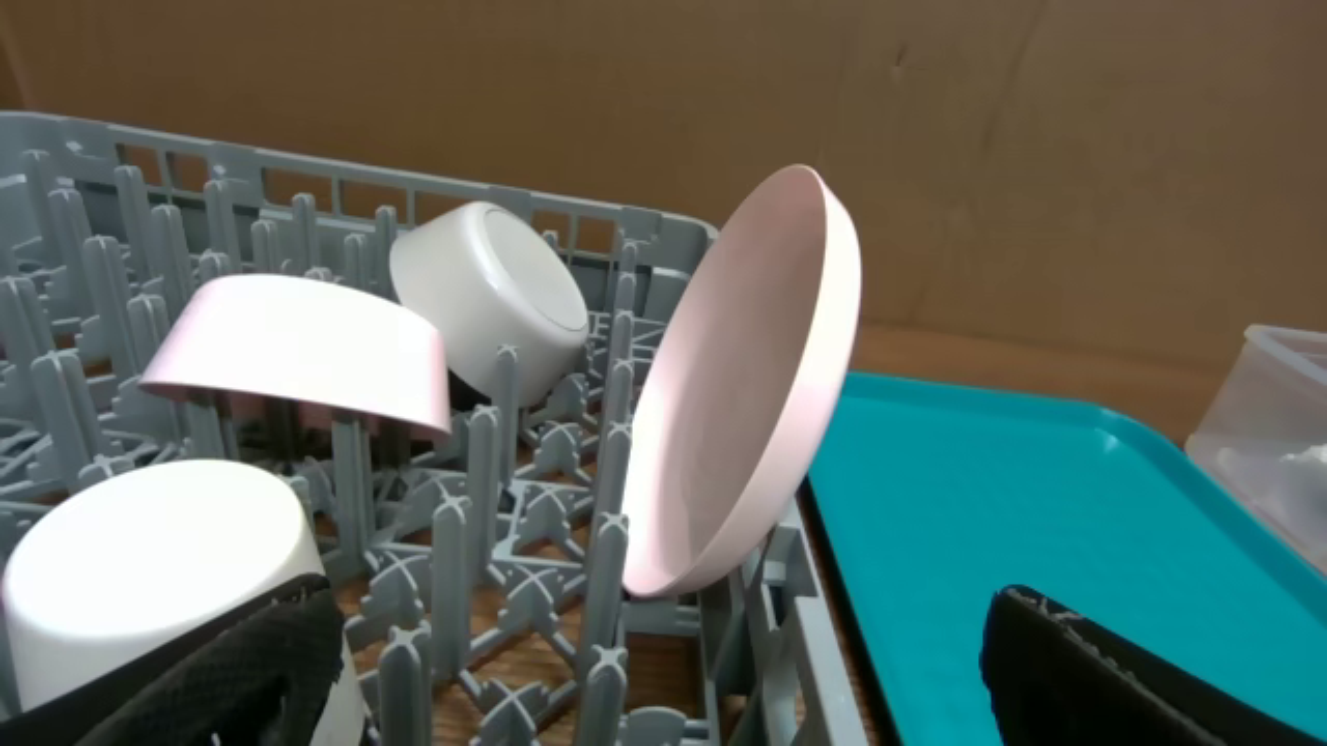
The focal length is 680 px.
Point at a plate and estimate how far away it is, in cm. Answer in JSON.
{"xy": [747, 374], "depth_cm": 29.2}
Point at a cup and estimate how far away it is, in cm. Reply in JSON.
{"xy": [146, 560], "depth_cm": 14.9}
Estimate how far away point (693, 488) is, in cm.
29.6
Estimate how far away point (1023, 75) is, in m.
0.544
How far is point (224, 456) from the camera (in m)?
0.265
